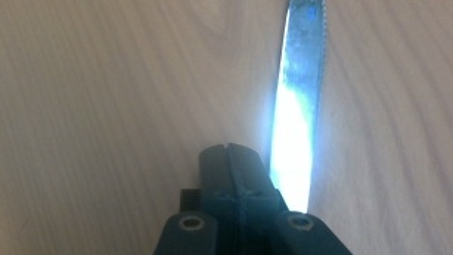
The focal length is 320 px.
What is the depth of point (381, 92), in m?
0.111
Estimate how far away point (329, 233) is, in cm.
6.7
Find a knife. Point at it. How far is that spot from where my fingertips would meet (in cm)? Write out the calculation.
Where the fingertips would meet: at (222, 171), depth ≈ 11.2 cm
Knife: at (295, 105), depth ≈ 11.3 cm
Ahead = object depth − fingertip depth = 11.3 − 11.2 = 0.1 cm
Right of the fingertips ≈ 2.6 cm
Down from the fingertips ≈ -2.3 cm
Straight-line distance = √(ahead² + right² + down²) = √(0.1² + 2.6² + (-2.3)²) = 3.5 cm
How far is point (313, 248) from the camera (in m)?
0.062
